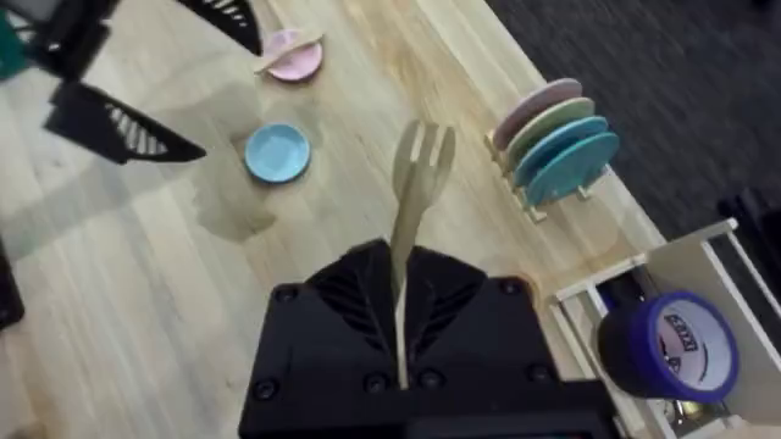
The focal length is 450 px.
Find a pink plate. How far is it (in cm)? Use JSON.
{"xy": [297, 66], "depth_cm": 59.2}
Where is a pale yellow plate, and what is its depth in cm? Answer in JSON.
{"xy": [576, 109], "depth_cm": 46.0}
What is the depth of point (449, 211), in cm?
55.0
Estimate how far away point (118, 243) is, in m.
0.529
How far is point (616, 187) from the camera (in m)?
0.564
